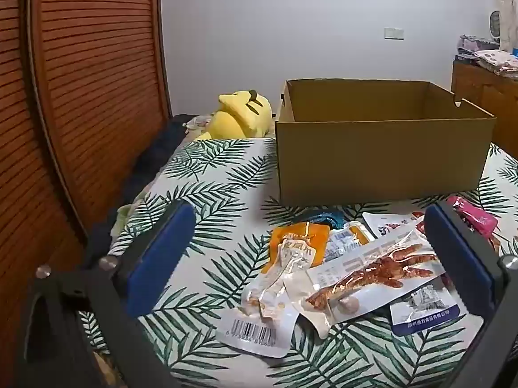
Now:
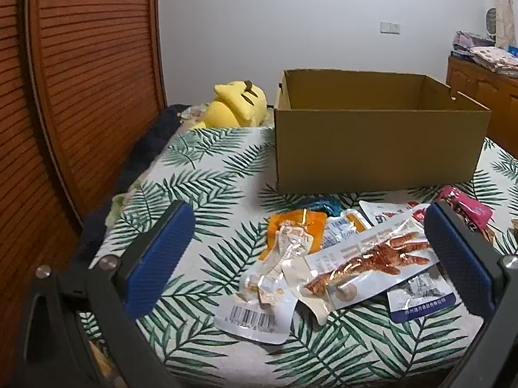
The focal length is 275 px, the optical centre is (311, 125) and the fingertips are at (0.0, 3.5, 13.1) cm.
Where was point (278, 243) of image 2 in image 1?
[280, 256]
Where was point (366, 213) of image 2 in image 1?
[370, 225]
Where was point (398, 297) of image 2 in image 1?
[401, 310]
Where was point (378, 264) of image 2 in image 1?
[380, 277]
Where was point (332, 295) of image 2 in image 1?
[333, 309]
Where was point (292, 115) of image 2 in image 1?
[293, 127]
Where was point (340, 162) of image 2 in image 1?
[343, 173]
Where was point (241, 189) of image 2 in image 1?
[244, 202]
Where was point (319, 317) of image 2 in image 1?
[320, 331]
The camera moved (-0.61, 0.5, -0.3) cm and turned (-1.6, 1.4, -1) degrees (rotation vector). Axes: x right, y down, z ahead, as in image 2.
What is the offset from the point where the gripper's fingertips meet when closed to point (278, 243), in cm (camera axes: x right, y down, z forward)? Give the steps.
Match in image 1: (280, 256)
Lens distortion: too large to triangulate
Depth by eye ≈ 26.4 cm
Right of the camera ≈ -3.4 cm
Down from the camera ≈ 12.2 cm
From the fingertips = (right, down, depth) - fingertips = (-3.4, 12.2, 26.4) - (0.0, 3.5, 13.1) = (-3.4, 8.7, 13.3) cm
Between the fingers? no
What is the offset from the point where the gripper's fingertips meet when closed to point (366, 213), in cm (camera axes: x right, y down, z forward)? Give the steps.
Match in image 1: (370, 225)
Lens distortion: small
Corrected for the turn = (370, 225) rotated by (1.6, -1.4, 1) degrees = (361, 217)
Parallax in x = 361 - 366 = -5 px, too small to triangulate
Depth by eye ≈ 30.2 cm
Right of the camera ≈ 6.4 cm
Down from the camera ≈ 10.2 cm
From the fingertips = (right, down, depth) - fingertips = (6.4, 10.2, 30.2) - (0.0, 3.5, 13.1) = (6.4, 6.7, 17.1) cm
Between the fingers? no
